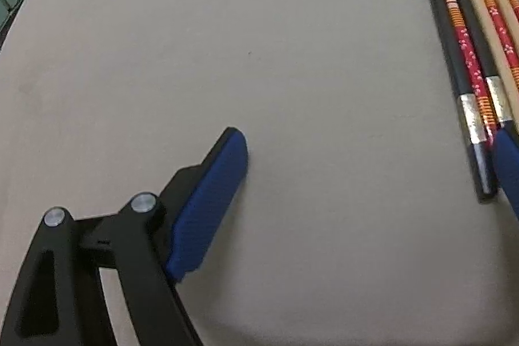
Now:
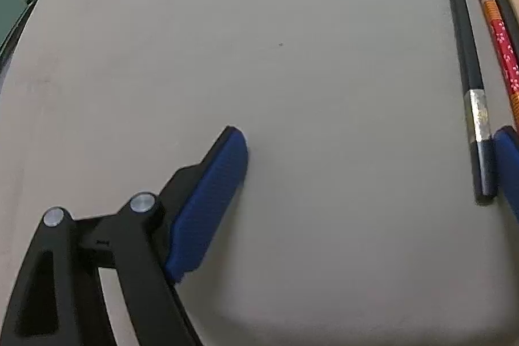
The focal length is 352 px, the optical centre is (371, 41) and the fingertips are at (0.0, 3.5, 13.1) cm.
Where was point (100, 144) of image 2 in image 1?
[92, 150]
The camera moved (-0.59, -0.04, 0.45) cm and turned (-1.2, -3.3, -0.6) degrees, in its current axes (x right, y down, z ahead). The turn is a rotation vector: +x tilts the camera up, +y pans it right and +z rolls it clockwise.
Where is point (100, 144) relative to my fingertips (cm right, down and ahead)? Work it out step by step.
Same point in image 1: (92, 150)
Lens distortion: too large to triangulate
Estimated depth ≈ 11.2 cm
Right of the camera ≈ -11.5 cm
Down from the camera ≈ 4.4 cm
From the fingertips = (right, down, depth) − fingertips = (-11.5, 4.4, 11.2) − (0.0, 3.5, 13.1) = (-11.5, 0.9, -1.9) cm
Is that point where the fingertips would close? no
